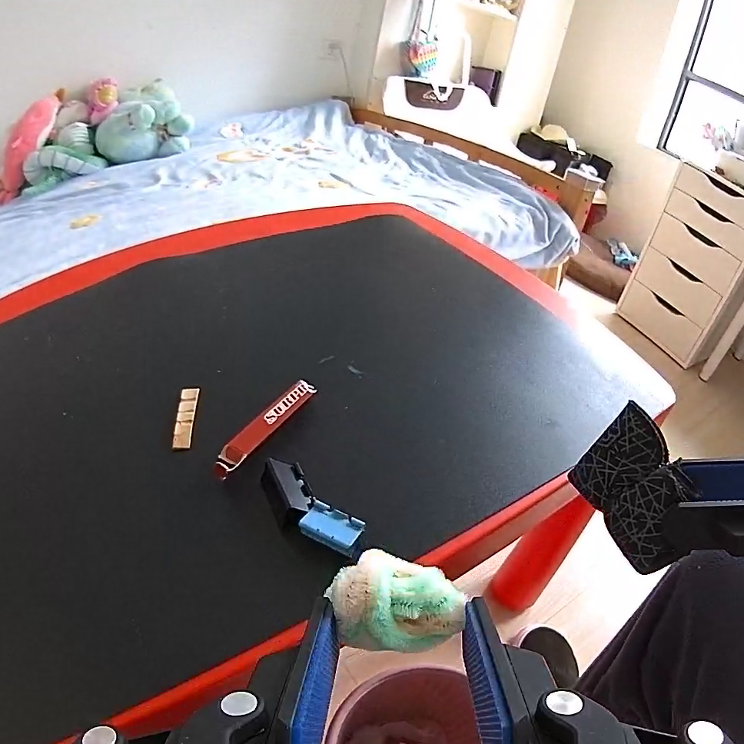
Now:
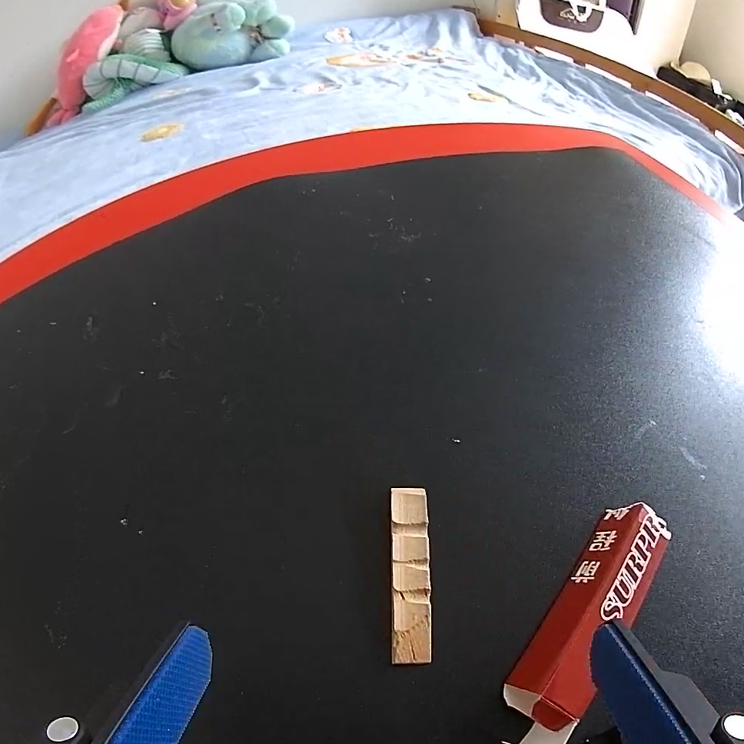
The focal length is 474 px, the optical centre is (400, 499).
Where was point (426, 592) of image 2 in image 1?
[191, 421]
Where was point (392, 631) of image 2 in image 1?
[173, 435]
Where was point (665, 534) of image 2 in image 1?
[310, 391]
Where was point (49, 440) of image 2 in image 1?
[26, 388]
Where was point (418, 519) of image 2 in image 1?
[193, 397]
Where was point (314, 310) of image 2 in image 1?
[164, 325]
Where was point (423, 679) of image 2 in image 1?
[187, 454]
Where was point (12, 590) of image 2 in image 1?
[0, 449]
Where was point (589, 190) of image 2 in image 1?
[351, 246]
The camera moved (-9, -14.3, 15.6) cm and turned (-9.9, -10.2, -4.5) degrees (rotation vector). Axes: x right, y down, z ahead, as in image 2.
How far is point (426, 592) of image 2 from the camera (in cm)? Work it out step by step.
In image 1: (191, 421)
Lens distortion: too large to triangulate
Depth by eye ~ 14.7 cm
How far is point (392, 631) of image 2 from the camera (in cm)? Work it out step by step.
In image 1: (173, 435)
Lens distortion: too large to triangulate
Depth by eye ~ 14.1 cm
